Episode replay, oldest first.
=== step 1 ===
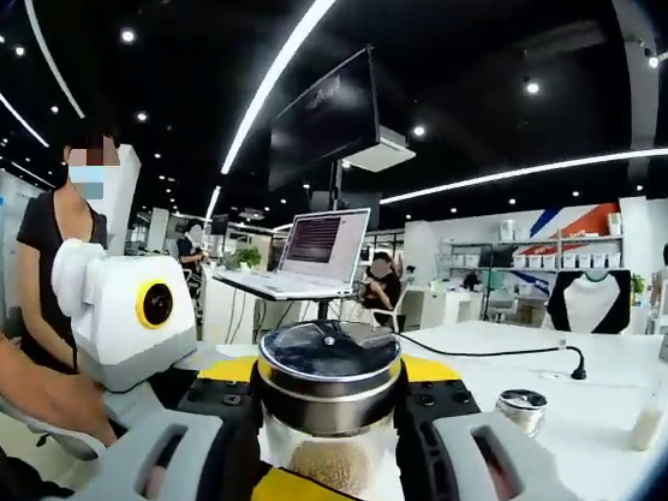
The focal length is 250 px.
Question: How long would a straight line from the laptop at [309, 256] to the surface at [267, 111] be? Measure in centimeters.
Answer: 313

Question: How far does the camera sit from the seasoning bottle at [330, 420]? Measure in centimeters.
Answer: 8

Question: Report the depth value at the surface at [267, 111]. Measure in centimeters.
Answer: 309

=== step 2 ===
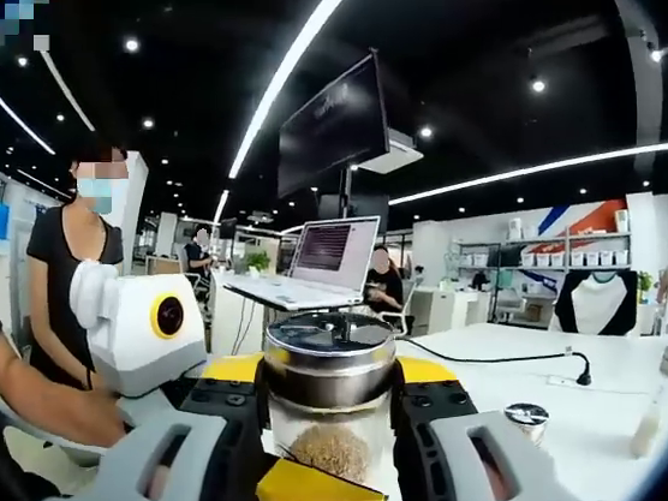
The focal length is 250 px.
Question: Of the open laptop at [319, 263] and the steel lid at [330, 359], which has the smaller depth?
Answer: steel lid

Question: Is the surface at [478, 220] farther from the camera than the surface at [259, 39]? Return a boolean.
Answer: True

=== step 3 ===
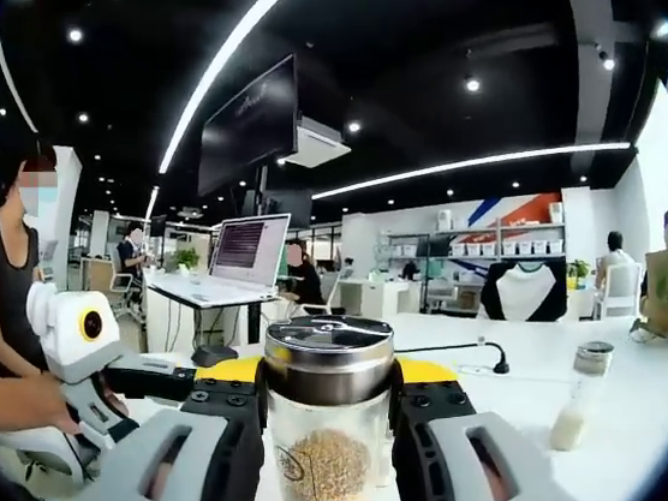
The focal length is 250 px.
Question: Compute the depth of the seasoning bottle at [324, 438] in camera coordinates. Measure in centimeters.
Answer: 8

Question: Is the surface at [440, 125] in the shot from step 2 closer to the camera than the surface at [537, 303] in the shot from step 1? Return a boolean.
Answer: True

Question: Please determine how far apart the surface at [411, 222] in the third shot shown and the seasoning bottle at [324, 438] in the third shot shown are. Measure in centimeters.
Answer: 577

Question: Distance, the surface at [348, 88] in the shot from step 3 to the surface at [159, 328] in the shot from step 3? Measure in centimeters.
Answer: 313

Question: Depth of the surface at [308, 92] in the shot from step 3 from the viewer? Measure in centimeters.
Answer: 262

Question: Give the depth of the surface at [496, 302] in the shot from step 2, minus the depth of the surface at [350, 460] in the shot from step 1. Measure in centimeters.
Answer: 305

